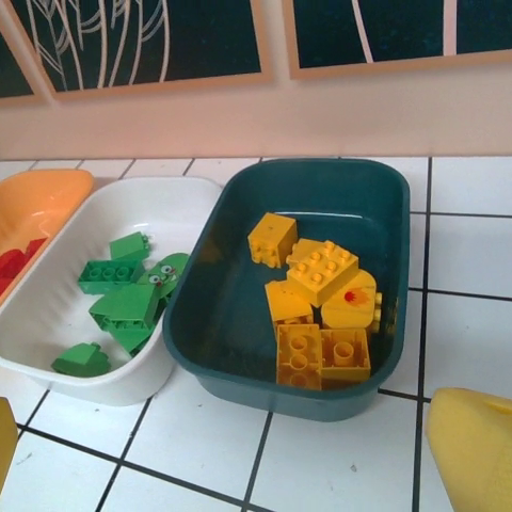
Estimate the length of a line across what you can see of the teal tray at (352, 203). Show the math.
Real size ≈ 16.3 cm
Opposite edges: (181, 276), (406, 296)
Size in pixels = √((406 − 181)² + (296 − 276)²) = 226 px
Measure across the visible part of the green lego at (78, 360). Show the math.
Real size ≈ 4.3 cm
Opposite edges: (56, 360), (108, 360)
Size in pixels = 108 − 56 = 52 px
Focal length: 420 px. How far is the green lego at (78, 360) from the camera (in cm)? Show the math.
Distance from the camera = focal length × real size / size in pixels = 420 × 4.3 / 52 = 34.7 cm
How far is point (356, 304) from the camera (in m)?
0.32
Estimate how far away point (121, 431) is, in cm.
33.2
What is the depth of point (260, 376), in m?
0.33
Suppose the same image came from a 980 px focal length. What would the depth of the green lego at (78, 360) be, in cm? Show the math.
Distance from the camera = focal length × real size / size in pixels = 980 × 4.3 / 52 = 81.0 cm
